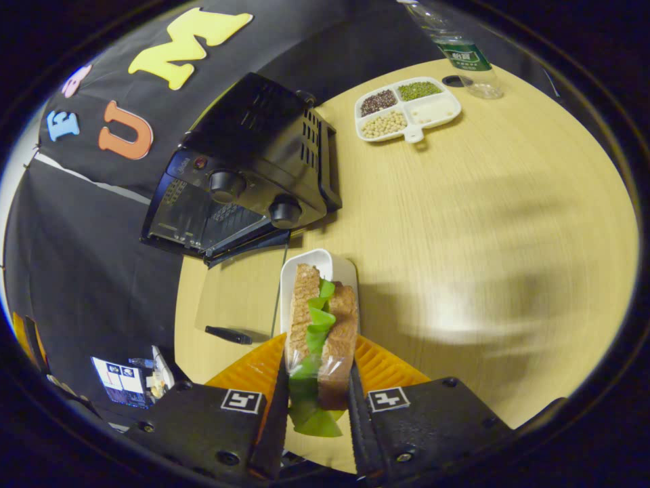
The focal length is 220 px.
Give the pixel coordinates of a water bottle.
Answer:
[461,57]

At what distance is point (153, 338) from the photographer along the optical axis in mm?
891

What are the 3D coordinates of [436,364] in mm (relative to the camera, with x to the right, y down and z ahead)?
(92, 109, 132)

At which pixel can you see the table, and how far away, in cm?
(488, 224), 14.3 cm

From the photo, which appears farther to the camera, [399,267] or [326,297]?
[399,267]

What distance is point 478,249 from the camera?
0.144 metres

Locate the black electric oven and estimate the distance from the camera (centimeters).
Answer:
(245, 169), 16.6 centimeters

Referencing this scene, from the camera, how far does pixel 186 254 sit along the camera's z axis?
37.8 centimetres

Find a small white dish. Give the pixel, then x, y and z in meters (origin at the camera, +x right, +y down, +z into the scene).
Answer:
(319, 257), at (-0.005, 0.016, 0.215)

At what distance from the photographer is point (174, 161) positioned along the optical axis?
135 mm

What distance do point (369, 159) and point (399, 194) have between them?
7.9cm

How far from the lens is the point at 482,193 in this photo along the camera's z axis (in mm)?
152

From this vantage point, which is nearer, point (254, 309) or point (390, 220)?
point (390, 220)

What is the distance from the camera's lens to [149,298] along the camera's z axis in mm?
927

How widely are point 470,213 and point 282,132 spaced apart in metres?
0.212

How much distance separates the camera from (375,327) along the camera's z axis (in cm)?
18.3

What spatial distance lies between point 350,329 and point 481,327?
0.111 metres

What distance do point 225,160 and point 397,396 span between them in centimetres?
20.2

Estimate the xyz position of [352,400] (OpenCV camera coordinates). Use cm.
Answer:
(1.3, 7.5, 6.9)

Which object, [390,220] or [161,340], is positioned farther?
[161,340]

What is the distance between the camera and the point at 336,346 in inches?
3.64
